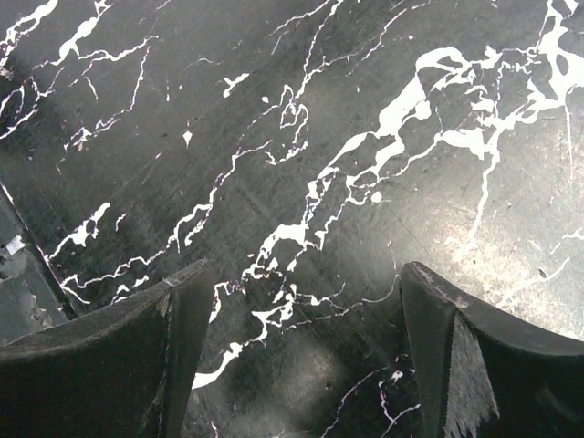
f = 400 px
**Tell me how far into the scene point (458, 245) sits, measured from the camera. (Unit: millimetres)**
155 mm.

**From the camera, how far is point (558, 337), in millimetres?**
71 mm.

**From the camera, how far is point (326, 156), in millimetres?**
178 mm.

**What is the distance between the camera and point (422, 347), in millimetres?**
114 mm.

